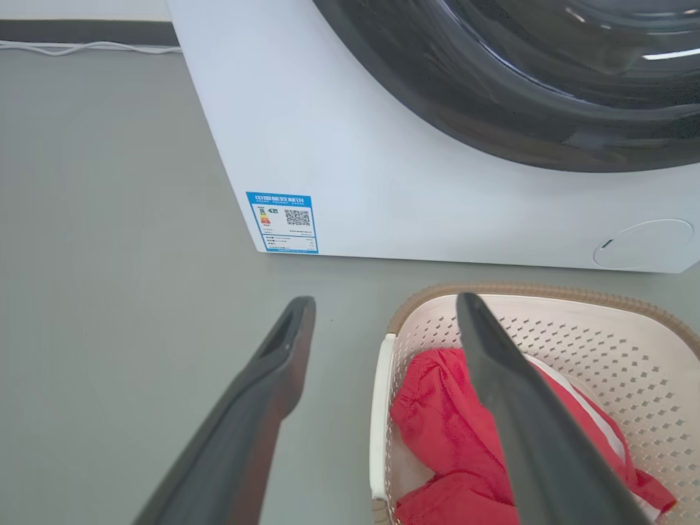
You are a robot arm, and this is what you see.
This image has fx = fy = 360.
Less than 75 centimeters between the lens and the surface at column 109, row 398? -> yes
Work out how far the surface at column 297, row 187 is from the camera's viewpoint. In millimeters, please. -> about 447 millimeters
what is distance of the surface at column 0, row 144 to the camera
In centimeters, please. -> about 73.7 centimeters
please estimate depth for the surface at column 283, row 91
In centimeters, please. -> about 34.4 centimeters
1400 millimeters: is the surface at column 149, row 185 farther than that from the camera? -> no
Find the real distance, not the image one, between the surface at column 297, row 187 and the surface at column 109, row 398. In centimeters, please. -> about 34.8 centimeters
